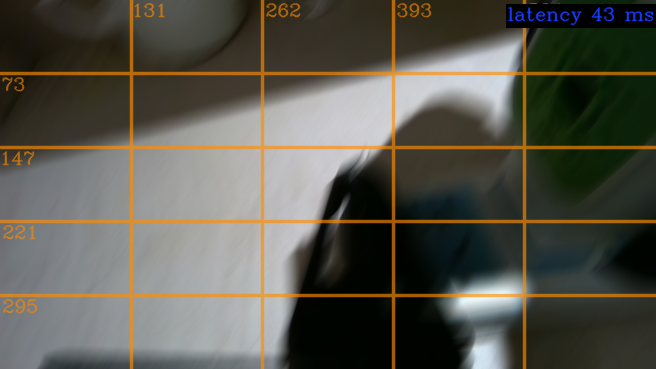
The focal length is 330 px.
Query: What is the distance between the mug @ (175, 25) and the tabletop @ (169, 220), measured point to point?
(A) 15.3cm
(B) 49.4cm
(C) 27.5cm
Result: (A) 15.3cm
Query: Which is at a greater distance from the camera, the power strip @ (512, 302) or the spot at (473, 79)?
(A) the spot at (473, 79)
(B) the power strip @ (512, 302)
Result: (A) the spot at (473, 79)
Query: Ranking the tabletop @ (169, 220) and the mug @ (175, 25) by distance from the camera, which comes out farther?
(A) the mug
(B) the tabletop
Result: (A) the mug
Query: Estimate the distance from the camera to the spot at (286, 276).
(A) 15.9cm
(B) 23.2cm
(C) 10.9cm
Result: (A) 15.9cm
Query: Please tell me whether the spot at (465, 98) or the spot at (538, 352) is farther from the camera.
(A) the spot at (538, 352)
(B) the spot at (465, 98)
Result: (B) the spot at (465, 98)
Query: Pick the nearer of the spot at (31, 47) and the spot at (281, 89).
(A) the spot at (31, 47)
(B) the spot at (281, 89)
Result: (B) the spot at (281, 89)
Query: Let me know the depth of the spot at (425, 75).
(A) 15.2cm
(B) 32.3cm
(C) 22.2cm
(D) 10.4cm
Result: (C) 22.2cm
